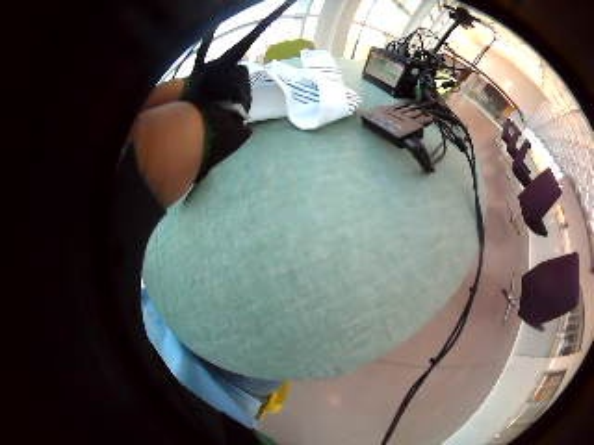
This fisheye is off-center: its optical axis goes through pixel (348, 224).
(1) From the camera, how far is point (355, 145)?
Solution: about 17.7 centimetres
(2) I'd like the distance from the camera to point (351, 299).
Solution: about 12.7 centimetres
(3) Estimate how far from the lens point (348, 132) is.
Solution: about 18.3 centimetres
(4) So which is further, point (336, 101) or point (270, 253)?
Solution: point (336, 101)
(5) Tell me the distance from the viewpoint to point (260, 323).
Solution: about 11.2 centimetres
